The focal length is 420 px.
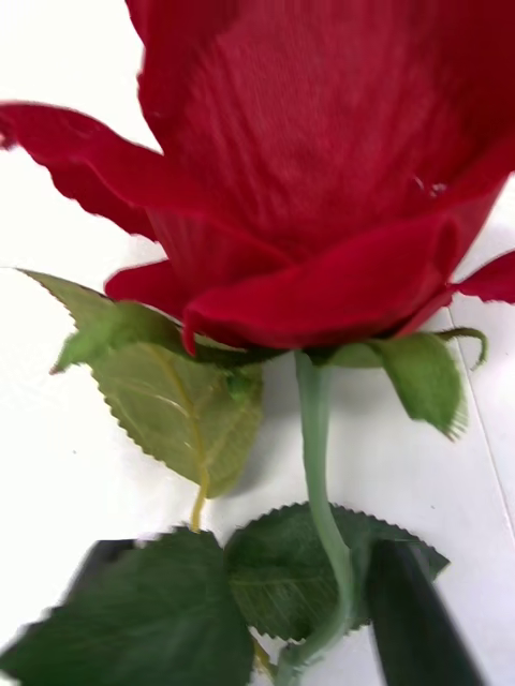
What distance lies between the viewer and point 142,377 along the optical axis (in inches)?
4.25

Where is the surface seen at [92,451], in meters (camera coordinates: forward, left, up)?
(0.116, 0.045, -0.030)

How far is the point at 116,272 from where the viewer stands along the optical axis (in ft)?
0.37

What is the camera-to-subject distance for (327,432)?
0.372ft

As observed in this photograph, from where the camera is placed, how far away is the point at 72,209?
0.12 metres

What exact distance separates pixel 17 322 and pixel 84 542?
2.52 inches

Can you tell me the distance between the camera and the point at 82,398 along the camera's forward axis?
116mm

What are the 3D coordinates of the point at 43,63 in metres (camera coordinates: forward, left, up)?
(0.118, 0.060, 0.079)

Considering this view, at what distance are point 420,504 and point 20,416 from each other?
11.3cm

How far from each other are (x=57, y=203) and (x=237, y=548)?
0.350 feet

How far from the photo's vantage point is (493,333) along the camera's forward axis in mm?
116

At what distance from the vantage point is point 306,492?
0.11 meters

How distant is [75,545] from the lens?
0.12 m

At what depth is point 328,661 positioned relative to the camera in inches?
4.51

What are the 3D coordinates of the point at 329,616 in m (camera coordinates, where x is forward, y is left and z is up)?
(0.104, -0.019, -0.068)

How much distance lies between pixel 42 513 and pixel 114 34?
5.36 inches

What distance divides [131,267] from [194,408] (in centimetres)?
4.3
